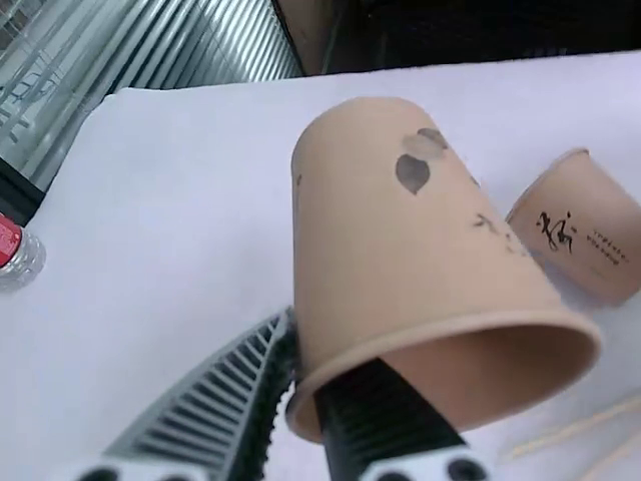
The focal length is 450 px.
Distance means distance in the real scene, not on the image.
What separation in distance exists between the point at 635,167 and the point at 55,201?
1.844 ft

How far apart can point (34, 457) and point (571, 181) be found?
430 millimetres

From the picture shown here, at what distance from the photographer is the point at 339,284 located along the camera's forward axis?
0.113 meters

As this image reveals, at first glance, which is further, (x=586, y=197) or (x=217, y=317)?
(x=217, y=317)

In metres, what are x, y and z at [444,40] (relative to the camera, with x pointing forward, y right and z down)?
(0.757, 0.205, -0.333)

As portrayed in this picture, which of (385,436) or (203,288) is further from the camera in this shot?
(203,288)

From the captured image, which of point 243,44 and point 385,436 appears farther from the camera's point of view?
point 243,44

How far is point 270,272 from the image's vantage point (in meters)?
0.384

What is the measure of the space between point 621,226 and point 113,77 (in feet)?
2.198

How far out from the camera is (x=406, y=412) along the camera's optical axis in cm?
9.4

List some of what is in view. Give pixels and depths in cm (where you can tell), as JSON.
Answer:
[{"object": "held paper cup", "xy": [421, 252]}, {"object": "red cap", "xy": [7, 237], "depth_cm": 43.0}]

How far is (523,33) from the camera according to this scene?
71.2 centimetres

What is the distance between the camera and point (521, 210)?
292 mm

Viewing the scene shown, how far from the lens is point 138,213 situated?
18.23 inches

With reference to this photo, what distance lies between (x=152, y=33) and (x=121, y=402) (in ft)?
1.899

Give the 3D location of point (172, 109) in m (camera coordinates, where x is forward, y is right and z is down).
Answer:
(0.544, -0.178, -0.156)

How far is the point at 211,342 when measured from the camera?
1.186 ft

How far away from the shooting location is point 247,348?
113 millimetres
